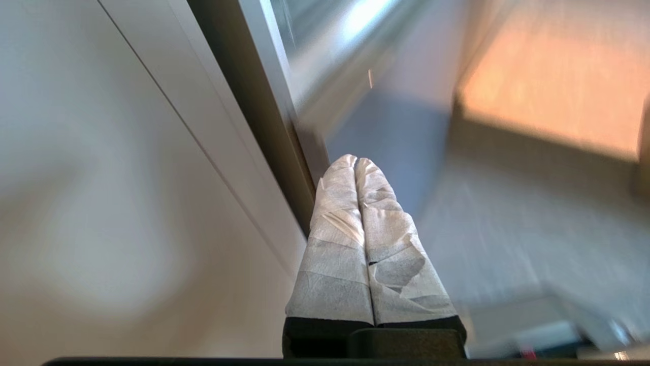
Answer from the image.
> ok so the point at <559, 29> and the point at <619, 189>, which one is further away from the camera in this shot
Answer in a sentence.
The point at <559, 29> is deeper.
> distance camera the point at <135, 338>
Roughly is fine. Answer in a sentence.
I'd say 0.4 metres.
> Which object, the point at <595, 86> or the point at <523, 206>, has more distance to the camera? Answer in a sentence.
The point at <595, 86> is more distant.
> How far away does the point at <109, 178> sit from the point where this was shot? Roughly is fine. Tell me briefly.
Estimated at 0.3 metres.
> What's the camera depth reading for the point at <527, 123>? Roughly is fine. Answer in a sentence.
That's 1.5 metres.
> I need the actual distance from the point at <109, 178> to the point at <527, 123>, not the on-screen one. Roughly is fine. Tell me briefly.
Just about 1.6 metres.
